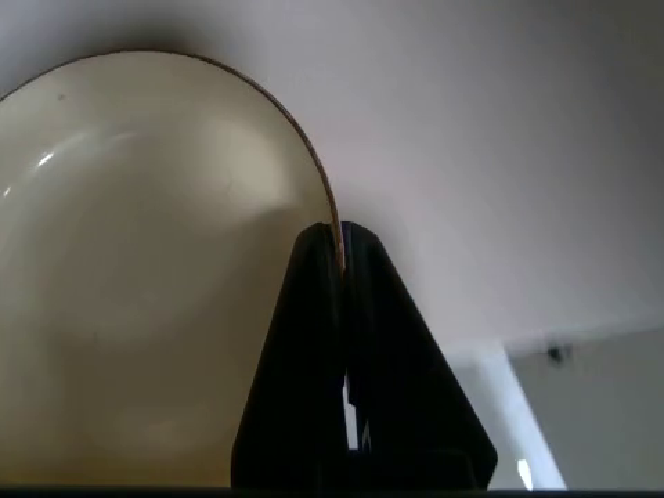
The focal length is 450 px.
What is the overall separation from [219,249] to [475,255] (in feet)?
0.29

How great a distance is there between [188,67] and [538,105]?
119mm

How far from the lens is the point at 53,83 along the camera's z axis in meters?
0.14

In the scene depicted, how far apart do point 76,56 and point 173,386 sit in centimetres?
13.3

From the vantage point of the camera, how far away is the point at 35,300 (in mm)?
153

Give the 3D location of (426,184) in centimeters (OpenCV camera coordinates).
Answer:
(3.3, -2.2, 15.9)

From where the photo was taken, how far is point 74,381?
150mm

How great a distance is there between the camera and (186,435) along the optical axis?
0.14m

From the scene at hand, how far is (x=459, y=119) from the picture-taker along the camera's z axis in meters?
0.16

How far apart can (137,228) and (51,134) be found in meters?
0.04

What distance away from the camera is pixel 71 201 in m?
0.16

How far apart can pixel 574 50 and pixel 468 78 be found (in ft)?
0.13

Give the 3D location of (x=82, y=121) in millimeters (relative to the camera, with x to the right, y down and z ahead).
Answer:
(-87, -45, 152)

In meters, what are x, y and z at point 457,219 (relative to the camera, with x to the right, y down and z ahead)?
(0.043, -0.010, 0.157)

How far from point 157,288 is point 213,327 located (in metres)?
0.03

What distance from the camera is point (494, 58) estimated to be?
0.16 metres

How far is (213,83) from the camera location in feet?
0.46

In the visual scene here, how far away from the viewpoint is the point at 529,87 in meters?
0.16
